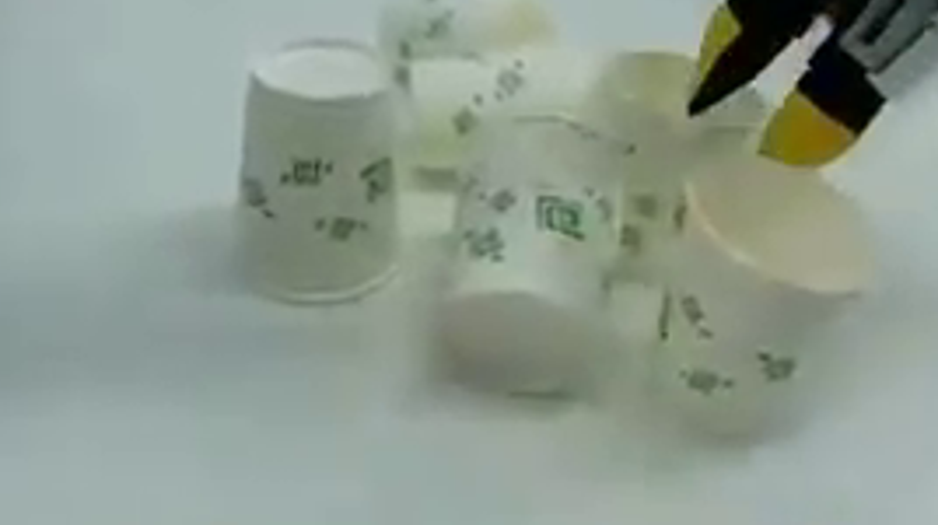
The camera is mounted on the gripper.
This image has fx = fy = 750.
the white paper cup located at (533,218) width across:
5 cm
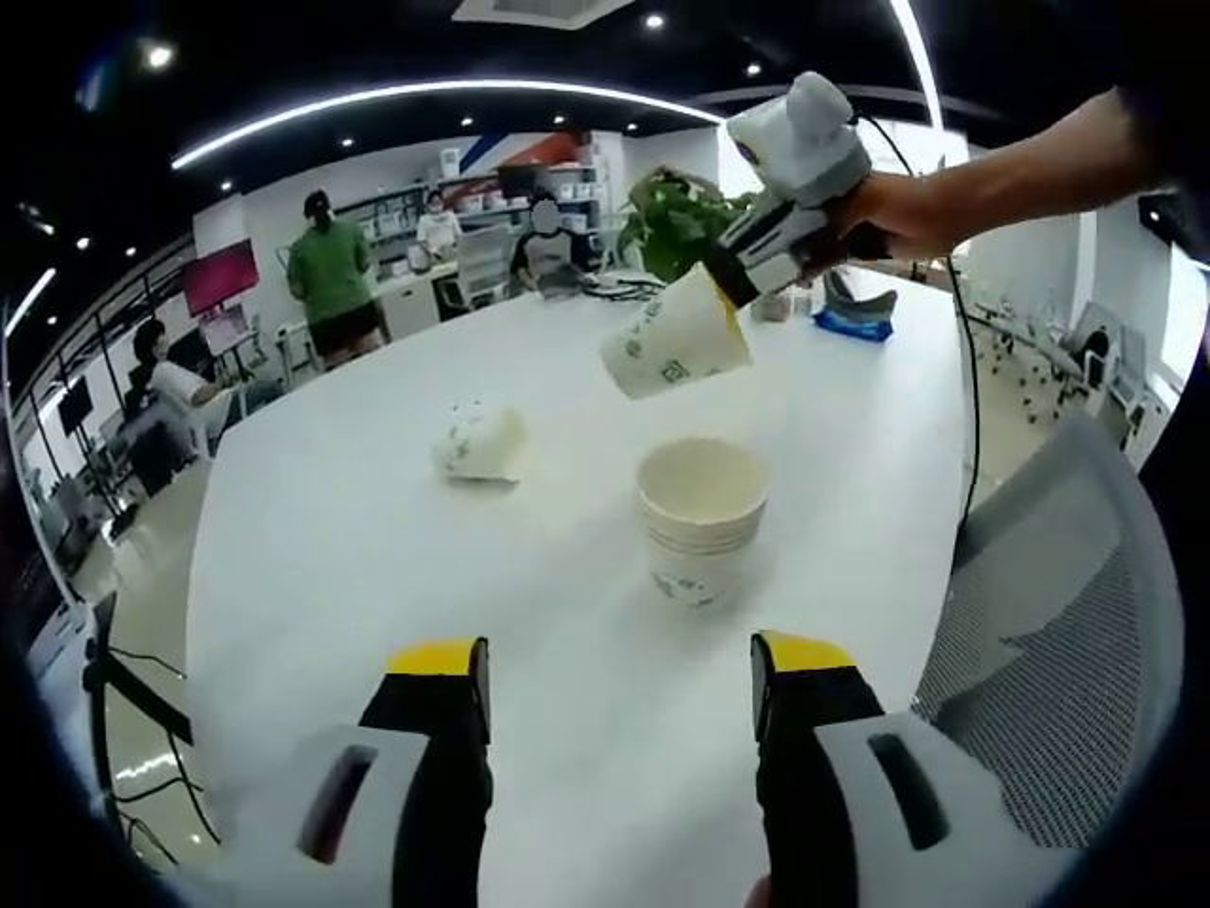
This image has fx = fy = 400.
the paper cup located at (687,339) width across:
6 cm
